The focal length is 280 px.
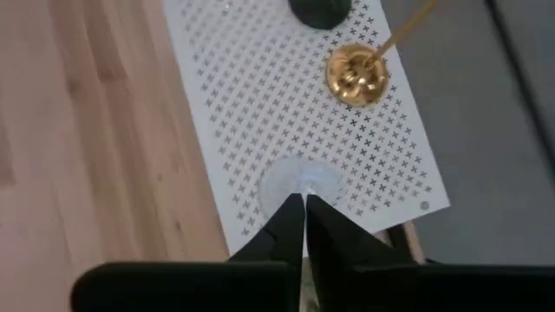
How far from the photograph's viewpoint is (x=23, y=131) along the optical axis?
0.389 metres

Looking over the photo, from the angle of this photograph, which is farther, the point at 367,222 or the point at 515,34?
the point at 515,34

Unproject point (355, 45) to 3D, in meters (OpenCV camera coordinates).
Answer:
(0.082, -0.119, 0.299)

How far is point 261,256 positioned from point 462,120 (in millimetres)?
1560

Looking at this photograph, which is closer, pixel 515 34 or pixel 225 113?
pixel 225 113

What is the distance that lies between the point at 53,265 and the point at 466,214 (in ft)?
4.766

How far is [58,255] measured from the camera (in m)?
0.373

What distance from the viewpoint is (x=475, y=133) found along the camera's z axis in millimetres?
1332

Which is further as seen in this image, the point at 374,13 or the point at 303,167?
the point at 374,13

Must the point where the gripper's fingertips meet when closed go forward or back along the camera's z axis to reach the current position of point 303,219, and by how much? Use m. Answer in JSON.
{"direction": "back", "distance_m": 0.027}

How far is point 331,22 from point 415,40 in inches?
51.49

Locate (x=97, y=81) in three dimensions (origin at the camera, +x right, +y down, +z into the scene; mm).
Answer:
(-263, -113, 411)

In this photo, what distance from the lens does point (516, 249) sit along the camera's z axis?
4.150ft

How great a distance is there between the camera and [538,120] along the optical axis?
54.66 inches

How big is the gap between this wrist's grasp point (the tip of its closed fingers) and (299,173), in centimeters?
16.8

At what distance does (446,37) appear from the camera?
1395mm

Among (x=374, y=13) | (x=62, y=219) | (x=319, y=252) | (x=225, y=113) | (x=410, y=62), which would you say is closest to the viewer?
(x=319, y=252)

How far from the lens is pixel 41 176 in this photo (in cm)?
38.4

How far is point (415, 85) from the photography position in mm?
1329

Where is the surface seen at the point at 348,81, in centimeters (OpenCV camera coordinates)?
(7.0, -7.6, 28.3)

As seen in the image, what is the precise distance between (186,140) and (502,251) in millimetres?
1479

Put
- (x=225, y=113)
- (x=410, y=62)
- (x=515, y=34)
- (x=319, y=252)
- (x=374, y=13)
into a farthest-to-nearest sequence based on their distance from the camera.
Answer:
(x=515, y=34)
(x=410, y=62)
(x=374, y=13)
(x=225, y=113)
(x=319, y=252)

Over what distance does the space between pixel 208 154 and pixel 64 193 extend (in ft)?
0.857

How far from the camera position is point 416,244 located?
0.436 meters

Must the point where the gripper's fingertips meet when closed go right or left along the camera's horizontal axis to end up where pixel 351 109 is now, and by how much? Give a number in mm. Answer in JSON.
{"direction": "right", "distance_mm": 66}

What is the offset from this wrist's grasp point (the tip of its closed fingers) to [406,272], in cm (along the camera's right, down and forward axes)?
(0.6, -0.4, -7.3)

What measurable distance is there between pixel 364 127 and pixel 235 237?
6.61 inches
